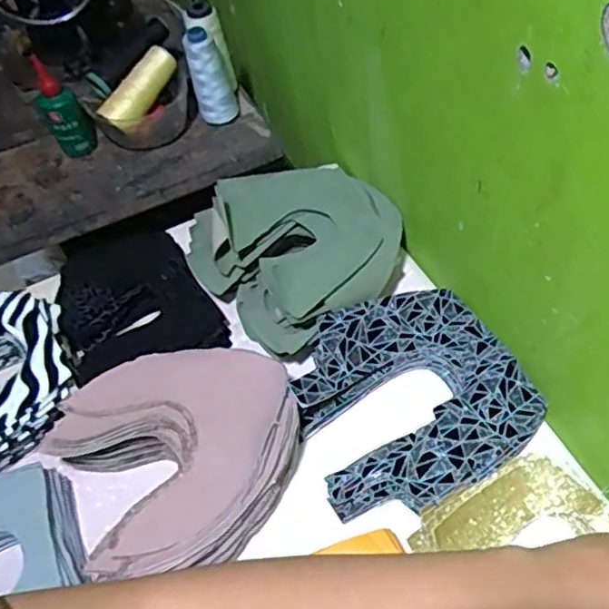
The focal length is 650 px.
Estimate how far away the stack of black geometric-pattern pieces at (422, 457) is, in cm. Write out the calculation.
Edges: (305, 437), (513, 355)
Physical size ≈ 19.2 cm
Size in the image = √((513 − 305)² + (437 − 355)²) = 224 px
Depth = focal length × physical size / size in the image = 650 × 19.2 / 224 = 55.7 cm
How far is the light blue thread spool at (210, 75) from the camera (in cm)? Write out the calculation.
Edges: (196, 24), (222, 126)
Physical size ≈ 12.8 cm
Size in the image = √((222 − 196)² + (126 − 24)²) = 105 px
Depth = focal length × physical size / size in the image = 650 × 12.8 / 105 = 79.2 cm
